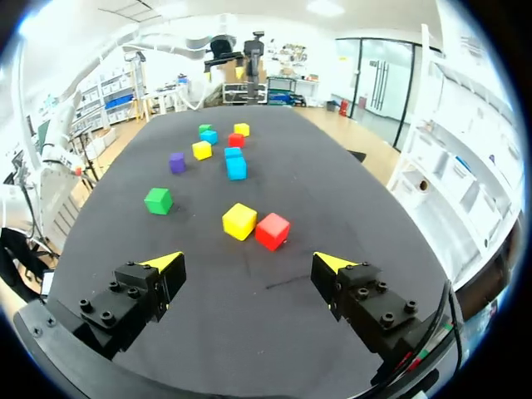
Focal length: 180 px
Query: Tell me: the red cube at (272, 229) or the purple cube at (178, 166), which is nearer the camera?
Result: red cube
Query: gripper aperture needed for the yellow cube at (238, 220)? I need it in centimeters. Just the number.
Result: 3.9
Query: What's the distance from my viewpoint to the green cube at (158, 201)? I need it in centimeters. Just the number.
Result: 22.9
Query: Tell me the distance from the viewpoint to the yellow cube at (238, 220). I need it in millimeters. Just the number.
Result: 210
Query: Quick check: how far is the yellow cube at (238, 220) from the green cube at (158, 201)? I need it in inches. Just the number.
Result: 4.9
